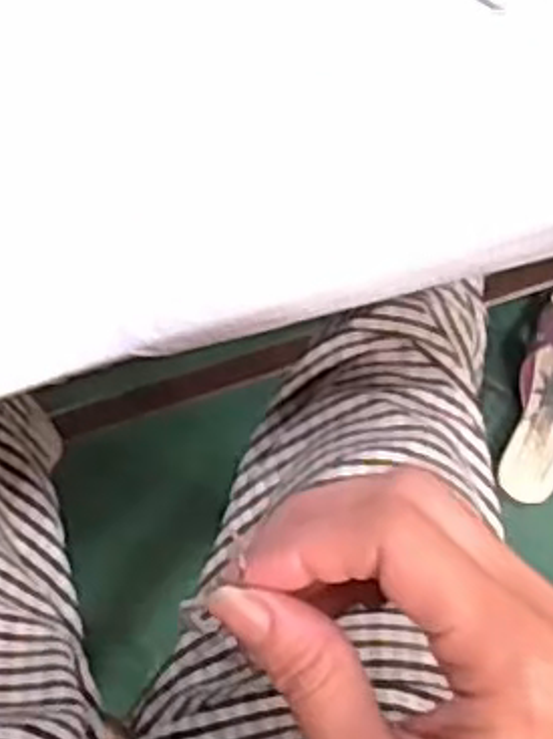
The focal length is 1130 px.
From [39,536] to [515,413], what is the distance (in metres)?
0.638

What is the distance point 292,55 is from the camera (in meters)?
0.367

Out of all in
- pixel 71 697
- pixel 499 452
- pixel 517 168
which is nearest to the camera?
pixel 517 168

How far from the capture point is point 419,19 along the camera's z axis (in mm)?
361

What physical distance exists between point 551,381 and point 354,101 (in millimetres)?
784

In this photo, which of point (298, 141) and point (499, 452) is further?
point (499, 452)

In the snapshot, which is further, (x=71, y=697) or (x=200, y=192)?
(x=71, y=697)

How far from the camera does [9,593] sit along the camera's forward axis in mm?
550

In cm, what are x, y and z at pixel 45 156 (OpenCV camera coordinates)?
(-7.7, -7.1, 37.7)

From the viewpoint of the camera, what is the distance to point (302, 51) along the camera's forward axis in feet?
1.202

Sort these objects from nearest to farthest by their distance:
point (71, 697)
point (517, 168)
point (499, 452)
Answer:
point (517, 168)
point (71, 697)
point (499, 452)

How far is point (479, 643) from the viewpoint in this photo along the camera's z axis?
0.240 meters

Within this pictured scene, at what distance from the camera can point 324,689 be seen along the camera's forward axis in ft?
0.842

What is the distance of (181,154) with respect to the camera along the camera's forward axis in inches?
14.59

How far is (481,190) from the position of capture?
360 mm

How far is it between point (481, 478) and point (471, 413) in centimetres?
4.0

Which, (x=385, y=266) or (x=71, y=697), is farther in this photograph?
(x=71, y=697)

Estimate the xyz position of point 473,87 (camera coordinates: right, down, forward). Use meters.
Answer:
(0.064, -0.091, 0.359)

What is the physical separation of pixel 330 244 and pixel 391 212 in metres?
0.022

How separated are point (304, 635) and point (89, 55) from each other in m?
0.212

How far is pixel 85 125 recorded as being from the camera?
375mm

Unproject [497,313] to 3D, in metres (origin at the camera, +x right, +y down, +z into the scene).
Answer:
(0.232, -0.059, 1.176)
